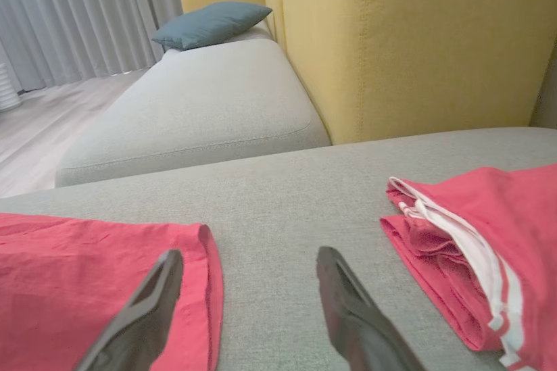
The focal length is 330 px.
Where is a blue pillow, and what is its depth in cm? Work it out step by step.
Pixel: (209, 25)
Endpoints: (161, 43), (262, 6)
Size in pixels = √((262 − 161)² + (43 − 6)²) = 108 px
True size ≈ 52.8 cm
Depth = focal length × true size ÷ size in pixels = 330 × 52.8 ÷ 108 = 161.3 cm
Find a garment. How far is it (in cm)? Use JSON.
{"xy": [537, 248], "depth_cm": 19.7}
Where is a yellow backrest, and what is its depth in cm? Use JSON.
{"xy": [417, 38], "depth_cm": 45.6}
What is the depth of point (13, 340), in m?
0.190
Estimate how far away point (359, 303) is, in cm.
8.4
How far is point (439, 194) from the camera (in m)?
0.269
